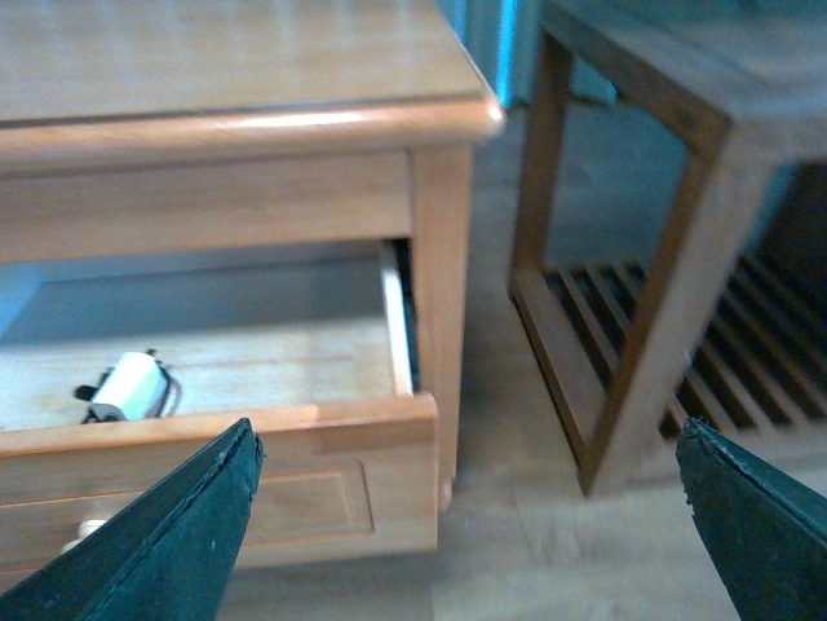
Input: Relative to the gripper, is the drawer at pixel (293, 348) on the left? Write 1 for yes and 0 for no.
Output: 1
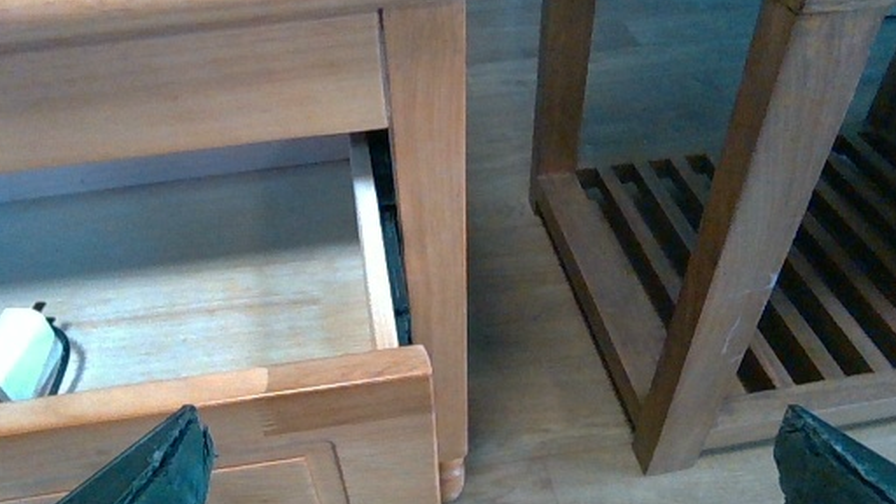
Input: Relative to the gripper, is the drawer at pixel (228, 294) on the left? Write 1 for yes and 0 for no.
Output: 1
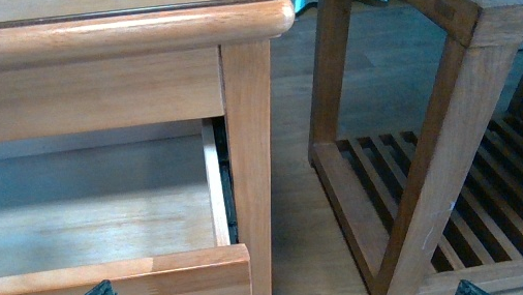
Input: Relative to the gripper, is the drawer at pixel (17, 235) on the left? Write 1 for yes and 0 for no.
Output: 1
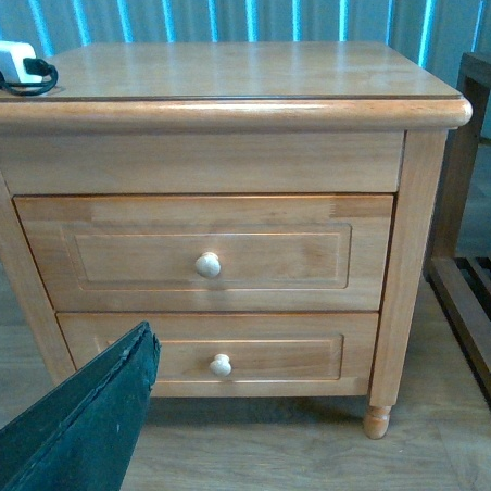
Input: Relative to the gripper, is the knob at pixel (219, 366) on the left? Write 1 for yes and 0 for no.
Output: 1
